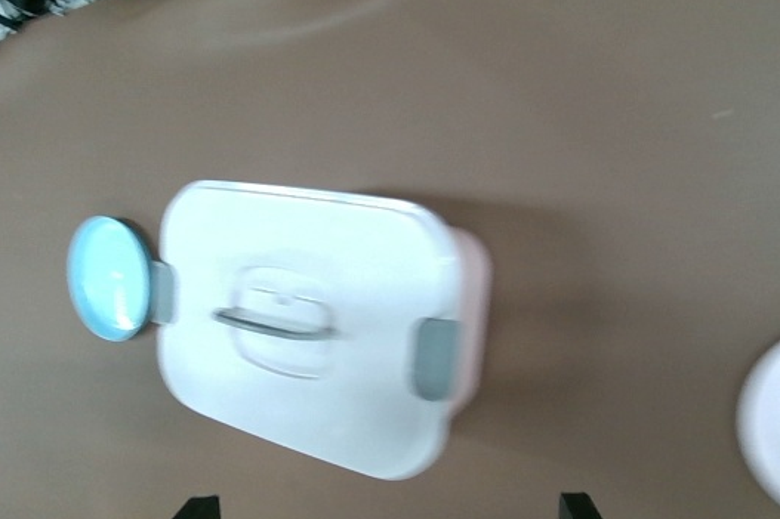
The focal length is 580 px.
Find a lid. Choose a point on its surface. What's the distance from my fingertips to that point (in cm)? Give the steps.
Where the fingertips would meet: pixel (390, 503), depth ≈ 16.4 cm
Lid: pixel (107, 262), depth ≈ 82.9 cm
Ahead = object depth - fingertip depth = 82.9 - 16.4 = 66.5 cm
Right of the fingertips ≈ -45.7 cm
Down from the fingertips ≈ -10.7 cm
Distance = sqrt(ahead^2 + right^2 + down^2) = sqrt(66.5^2 + (-45.7)^2 + (-10.7)^2) = 81.4 cm
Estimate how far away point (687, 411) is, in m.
0.512
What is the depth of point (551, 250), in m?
0.553
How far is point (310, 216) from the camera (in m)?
0.486
